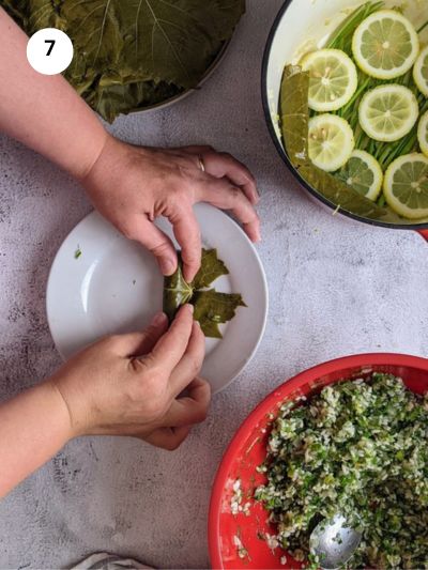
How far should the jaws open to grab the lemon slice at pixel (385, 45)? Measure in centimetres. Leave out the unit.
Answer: 6.1
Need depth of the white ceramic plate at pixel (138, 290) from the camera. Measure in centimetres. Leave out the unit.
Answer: 98.8
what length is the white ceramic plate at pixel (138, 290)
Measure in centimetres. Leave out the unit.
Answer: 20.4
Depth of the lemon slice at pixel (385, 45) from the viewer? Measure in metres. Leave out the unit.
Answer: 0.953
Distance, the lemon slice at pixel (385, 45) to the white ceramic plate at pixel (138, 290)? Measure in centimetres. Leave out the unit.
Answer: 32.0
